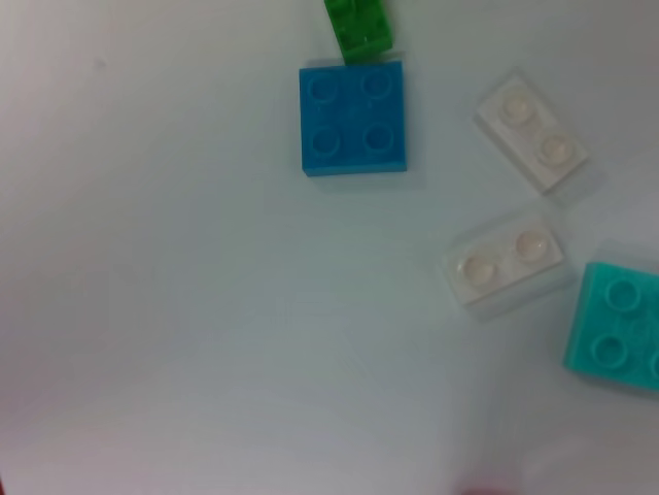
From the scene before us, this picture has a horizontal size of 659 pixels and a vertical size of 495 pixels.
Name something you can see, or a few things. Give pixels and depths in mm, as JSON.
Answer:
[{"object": "blue block", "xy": [354, 119], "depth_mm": 183}]

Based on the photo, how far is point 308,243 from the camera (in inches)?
7.54

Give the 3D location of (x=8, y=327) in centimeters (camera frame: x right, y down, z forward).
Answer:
(-10.4, 2.4, 19.9)

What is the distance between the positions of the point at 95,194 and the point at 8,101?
43mm

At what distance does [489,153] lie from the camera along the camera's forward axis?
0.616 ft

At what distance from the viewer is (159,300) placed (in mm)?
195

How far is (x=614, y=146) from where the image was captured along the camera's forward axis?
0.184m

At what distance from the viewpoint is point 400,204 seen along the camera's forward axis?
0.189 m

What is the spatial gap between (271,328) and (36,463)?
8.4 centimetres

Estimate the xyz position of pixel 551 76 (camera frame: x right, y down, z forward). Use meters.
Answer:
(0.064, -0.052, 0.188)

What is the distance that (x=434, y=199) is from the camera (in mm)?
189

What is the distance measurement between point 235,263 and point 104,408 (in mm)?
60

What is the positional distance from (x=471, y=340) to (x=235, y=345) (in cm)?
7.1

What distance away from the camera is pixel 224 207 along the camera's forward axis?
0.195 meters

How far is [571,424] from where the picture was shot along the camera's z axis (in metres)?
0.180
